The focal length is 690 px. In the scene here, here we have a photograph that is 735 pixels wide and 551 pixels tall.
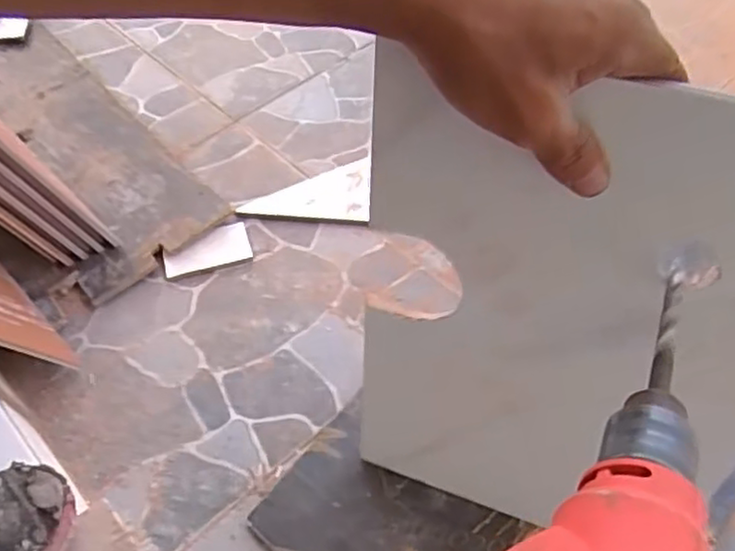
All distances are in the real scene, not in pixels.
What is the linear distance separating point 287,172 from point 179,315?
0.231m

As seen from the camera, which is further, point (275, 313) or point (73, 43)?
point (73, 43)

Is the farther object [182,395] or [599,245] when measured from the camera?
[182,395]

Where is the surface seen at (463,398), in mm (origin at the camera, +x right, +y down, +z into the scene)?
(68, 87, 487)

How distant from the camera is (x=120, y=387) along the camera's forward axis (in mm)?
659

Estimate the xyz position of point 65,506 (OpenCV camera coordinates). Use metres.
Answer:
(-0.212, 0.162, 0.476)

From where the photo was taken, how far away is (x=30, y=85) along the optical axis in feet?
3.005

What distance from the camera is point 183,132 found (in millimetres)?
880

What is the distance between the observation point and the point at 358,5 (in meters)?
0.269

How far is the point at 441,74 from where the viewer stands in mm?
286

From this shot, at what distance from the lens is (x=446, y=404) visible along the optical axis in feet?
1.635

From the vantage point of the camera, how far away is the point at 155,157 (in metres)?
0.842

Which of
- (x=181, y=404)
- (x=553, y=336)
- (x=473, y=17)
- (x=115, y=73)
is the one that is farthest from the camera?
(x=115, y=73)

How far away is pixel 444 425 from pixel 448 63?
0.312 metres

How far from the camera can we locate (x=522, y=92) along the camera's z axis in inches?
10.47

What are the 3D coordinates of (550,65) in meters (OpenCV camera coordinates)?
(0.069, -0.079, 0.262)

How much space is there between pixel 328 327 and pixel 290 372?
0.208 ft

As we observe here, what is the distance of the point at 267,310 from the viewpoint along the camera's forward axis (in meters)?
0.711

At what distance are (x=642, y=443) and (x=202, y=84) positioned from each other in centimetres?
84.3

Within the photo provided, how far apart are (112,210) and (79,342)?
0.573ft

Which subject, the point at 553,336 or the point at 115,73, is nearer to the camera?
the point at 553,336

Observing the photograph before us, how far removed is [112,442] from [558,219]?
467 millimetres

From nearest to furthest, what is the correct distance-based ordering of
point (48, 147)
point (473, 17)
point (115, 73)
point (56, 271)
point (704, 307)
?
point (473, 17), point (704, 307), point (56, 271), point (48, 147), point (115, 73)
